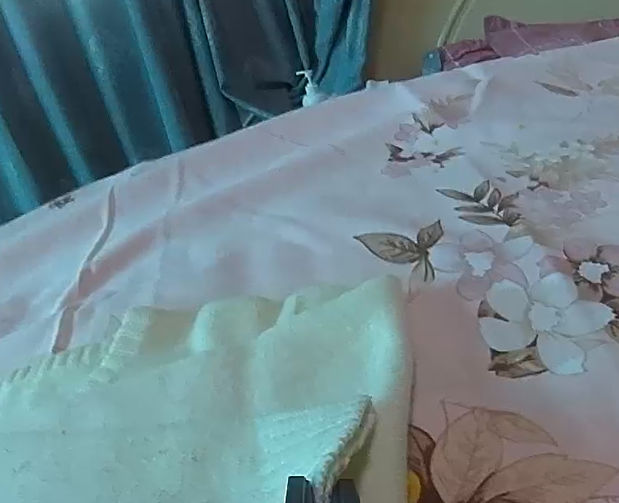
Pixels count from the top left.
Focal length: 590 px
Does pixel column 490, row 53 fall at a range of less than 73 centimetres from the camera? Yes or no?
no
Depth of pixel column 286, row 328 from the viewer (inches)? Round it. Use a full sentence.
Seen from the camera, pixel column 286, row 328 lies at a depth of 11 inches.
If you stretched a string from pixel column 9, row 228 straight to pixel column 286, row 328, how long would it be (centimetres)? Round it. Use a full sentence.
As the crow flies, pixel column 9, row 228 to pixel column 286, row 328 is 34 centimetres.
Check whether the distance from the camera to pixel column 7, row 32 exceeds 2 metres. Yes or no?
no
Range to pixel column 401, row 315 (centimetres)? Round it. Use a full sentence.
Pixel column 401, row 315 is at a depth of 26 centimetres.
